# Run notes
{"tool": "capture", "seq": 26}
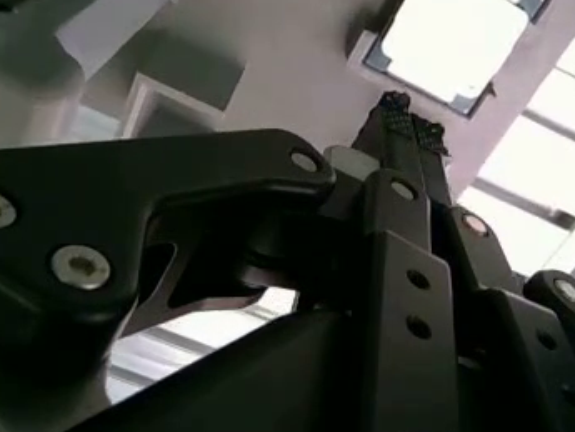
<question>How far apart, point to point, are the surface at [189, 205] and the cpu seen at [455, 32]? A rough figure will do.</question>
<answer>17cm</answer>
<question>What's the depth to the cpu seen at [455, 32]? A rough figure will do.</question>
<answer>23cm</answer>
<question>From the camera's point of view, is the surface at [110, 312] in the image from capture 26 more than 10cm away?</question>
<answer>no</answer>
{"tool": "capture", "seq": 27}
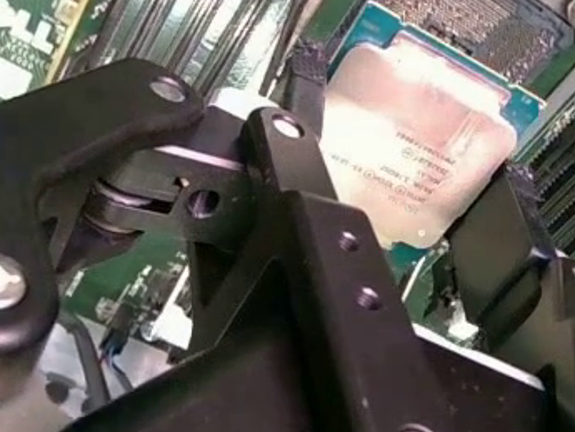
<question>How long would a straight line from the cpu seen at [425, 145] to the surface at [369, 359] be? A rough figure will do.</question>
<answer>8cm</answer>
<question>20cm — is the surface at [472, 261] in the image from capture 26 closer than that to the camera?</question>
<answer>yes</answer>
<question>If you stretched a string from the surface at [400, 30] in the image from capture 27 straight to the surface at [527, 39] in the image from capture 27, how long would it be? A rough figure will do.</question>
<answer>5cm</answer>
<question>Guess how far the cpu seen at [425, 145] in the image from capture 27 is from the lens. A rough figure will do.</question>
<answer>14cm</answer>
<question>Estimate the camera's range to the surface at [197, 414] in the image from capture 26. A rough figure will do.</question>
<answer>7cm</answer>
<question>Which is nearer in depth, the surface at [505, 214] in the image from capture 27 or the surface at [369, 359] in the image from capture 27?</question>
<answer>the surface at [369, 359] in the image from capture 27</answer>
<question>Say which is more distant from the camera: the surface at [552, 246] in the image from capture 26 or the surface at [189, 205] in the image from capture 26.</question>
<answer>the surface at [552, 246] in the image from capture 26</answer>
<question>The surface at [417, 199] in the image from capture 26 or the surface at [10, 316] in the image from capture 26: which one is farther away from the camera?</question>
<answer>the surface at [417, 199] in the image from capture 26</answer>
